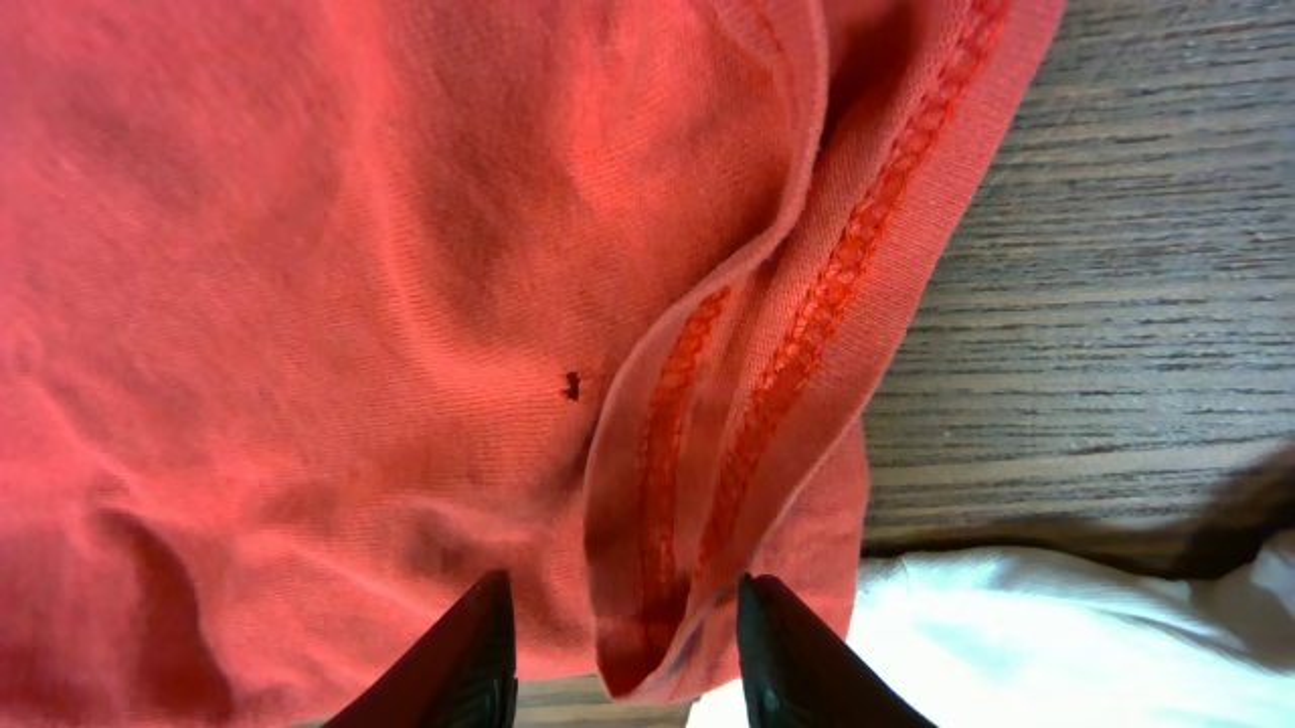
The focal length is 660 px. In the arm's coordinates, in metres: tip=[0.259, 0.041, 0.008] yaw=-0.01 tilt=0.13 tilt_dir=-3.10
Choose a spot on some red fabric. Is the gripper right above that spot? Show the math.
Red fabric: at (385, 215)
Where the gripper would land: (652, 537)
Error right in the image ≈ -0.041 m
Error up in the image ≈ 0.050 m
Image right, in the arm's axes = (cos(yaw), sin(yaw)) = (cos(-0.01), sin(-0.01)) = (1.000, -0.010)
Image up, in the arm's axes = (-sin(yaw), cos(yaw)) = (0.010, 1.000)
Move = error right * image right + error up * image up = -0.041 * (1.000, -0.010) + 0.050 * (0.010, 1.000) = (-0.041, 0.050) m
New position = tip + move = (0.259, 0.041) + (-0.041, 0.050) = (0.218, 0.091) m
Length of the move = sqrt((-0.041)^2 + 0.050^2) = 0.065 m
Lined up (within 0.02 m)? 0.065 >= 0.02, so no
